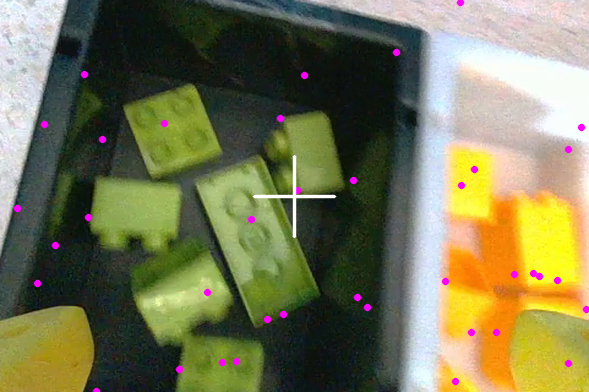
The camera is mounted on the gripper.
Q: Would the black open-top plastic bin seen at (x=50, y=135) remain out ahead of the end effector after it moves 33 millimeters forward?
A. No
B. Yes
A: B. Yes
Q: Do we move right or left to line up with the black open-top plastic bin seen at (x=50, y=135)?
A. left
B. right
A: A. left
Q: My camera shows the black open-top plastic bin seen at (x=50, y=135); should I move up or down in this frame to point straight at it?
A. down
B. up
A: B. up
